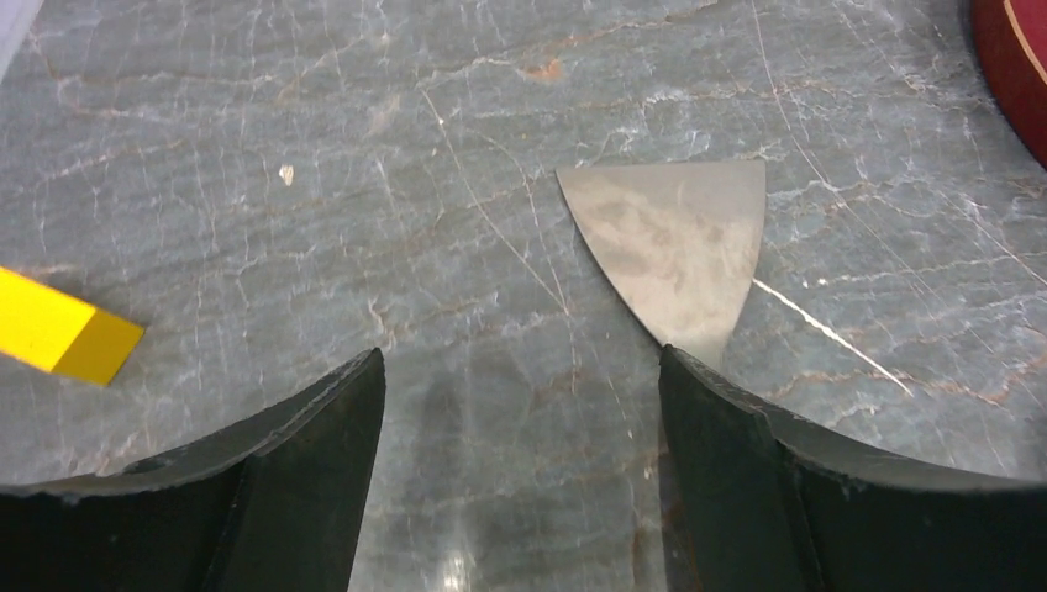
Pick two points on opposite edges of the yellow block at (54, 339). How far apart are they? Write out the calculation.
Real size ~ 2.6 cm
Edges: (42, 370), (73, 296)
Size in the image = sqrt((73 - 42)**2 + (370 - 296)**2) = 80 px
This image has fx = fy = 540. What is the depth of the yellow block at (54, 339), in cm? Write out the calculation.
Distance = focal length * real size / size in the image = 540 * 2.6 / 80 = 17.6 cm
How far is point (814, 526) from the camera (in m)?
0.07
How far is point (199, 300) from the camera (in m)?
0.21
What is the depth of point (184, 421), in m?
0.19
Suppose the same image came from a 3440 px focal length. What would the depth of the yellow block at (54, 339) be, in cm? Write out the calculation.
Distance = focal length * real size / size in the image = 3440 * 2.6 / 80 = 111.8 cm
